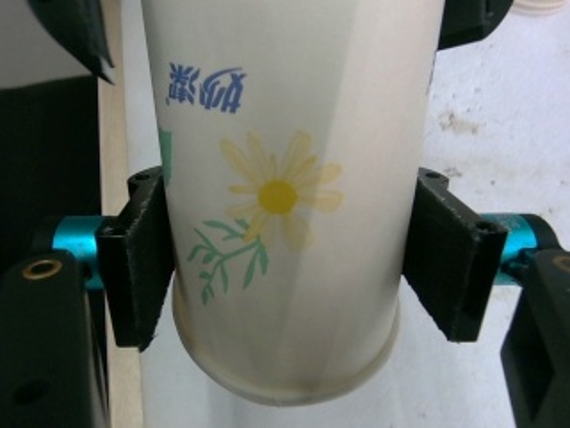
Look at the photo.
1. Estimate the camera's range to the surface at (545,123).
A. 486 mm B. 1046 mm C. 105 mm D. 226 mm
D
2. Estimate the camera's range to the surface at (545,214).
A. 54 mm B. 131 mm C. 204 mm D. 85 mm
C
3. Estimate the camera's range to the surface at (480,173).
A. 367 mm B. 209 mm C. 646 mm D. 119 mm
B
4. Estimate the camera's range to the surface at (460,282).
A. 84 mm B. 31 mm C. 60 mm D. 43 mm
A
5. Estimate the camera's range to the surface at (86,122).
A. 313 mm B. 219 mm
A
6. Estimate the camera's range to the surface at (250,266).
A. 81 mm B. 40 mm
A
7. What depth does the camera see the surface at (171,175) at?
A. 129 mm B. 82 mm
B
